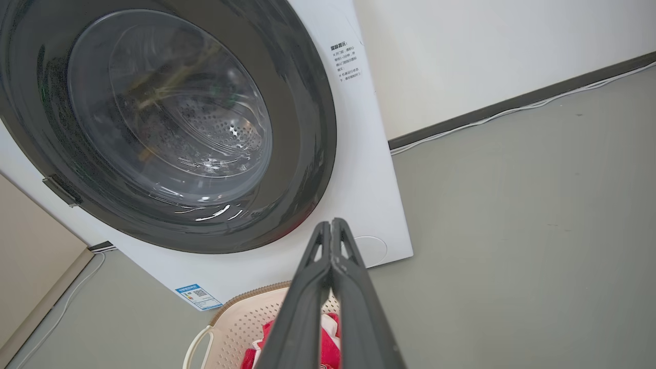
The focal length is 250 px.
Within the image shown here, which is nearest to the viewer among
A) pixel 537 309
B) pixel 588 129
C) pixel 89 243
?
pixel 537 309

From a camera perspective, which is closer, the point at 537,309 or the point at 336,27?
the point at 336,27

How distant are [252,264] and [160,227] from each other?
199 mm

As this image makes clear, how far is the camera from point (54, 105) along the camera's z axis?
1.127 feet

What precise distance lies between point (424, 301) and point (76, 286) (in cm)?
136.4

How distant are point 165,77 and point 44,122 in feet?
0.630

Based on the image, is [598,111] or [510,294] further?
[598,111]

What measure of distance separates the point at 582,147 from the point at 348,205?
2.056 feet

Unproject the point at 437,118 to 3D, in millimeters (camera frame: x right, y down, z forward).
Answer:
(354, -218, 799)

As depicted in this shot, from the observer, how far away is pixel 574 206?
509 millimetres

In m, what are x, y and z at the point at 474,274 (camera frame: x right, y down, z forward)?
(0.291, 0.174, 0.490)

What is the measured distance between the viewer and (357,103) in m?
0.363

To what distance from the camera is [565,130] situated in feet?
2.171

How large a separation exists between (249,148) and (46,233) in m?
1.083

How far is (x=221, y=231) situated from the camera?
0.468 m

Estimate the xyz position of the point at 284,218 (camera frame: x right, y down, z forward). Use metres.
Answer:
(-0.074, 0.056, 0.435)

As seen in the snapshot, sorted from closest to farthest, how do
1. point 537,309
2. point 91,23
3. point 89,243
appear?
point 91,23 → point 537,309 → point 89,243

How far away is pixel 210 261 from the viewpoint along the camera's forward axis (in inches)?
21.74

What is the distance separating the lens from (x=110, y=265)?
1.048 meters

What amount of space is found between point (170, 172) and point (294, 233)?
256mm

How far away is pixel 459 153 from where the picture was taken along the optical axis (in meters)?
0.768

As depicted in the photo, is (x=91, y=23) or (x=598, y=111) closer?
(x=91, y=23)

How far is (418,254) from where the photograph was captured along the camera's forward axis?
57.2cm
